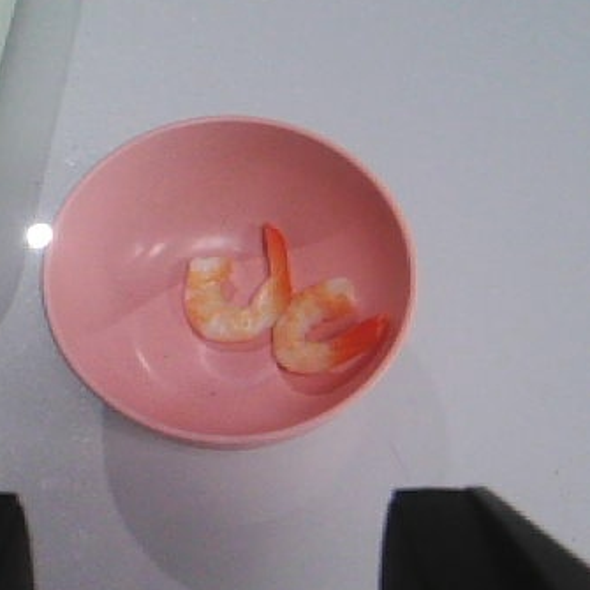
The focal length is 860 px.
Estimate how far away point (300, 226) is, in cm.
36.0
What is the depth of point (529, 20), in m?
0.44
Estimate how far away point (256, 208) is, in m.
0.36
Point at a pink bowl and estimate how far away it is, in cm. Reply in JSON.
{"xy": [189, 191], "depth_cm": 35.5}
